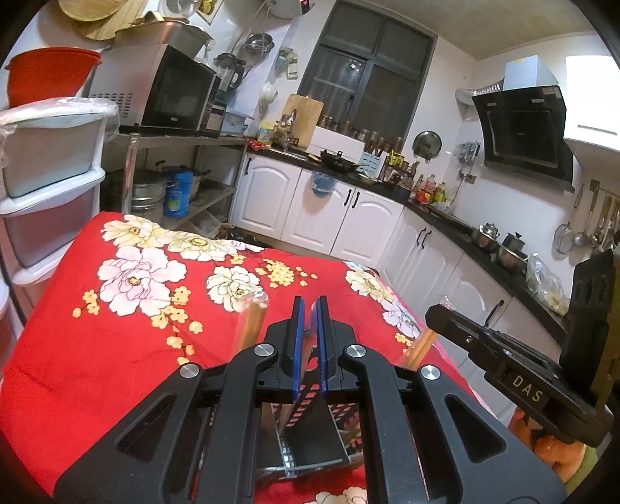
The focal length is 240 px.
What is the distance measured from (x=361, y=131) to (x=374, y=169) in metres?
0.389

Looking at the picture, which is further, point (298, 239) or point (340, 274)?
point (298, 239)

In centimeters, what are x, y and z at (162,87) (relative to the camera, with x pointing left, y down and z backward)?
(42.5, -46.4, -47.7)

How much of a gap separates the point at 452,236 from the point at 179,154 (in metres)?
1.694

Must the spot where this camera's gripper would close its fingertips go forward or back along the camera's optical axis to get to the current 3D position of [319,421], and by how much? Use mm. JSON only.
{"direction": "forward", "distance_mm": 40}

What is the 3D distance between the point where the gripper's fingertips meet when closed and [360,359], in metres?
0.061

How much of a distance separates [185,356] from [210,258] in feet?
0.731

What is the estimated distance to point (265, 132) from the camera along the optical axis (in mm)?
1909

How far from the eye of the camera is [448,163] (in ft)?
6.636

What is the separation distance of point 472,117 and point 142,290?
2.699m

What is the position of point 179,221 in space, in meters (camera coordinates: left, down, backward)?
(0.555, -0.110, -0.909)

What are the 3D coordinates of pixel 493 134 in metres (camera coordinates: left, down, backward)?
(-1.346, -0.825, -1.207)

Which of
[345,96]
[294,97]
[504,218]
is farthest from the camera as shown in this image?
[345,96]

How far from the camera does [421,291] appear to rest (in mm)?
1241

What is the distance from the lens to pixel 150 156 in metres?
0.997

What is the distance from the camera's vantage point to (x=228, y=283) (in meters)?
0.404

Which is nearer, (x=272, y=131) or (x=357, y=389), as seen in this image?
(x=357, y=389)

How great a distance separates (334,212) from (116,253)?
1.535 meters

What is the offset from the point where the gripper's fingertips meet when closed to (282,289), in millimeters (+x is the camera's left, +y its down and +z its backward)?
(52, 46, -324)

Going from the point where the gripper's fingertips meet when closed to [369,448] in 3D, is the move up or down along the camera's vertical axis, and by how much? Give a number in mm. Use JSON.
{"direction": "down", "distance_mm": 16}

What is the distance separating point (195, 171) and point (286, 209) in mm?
781

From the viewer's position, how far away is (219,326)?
323 mm

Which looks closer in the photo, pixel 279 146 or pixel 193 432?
pixel 193 432

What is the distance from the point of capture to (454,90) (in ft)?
5.737

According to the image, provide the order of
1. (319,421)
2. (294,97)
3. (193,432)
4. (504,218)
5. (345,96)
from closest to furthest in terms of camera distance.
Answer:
(193,432), (319,421), (504,218), (294,97), (345,96)

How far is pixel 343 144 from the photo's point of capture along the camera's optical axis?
2042 millimetres

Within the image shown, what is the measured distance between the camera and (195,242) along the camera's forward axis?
481 millimetres
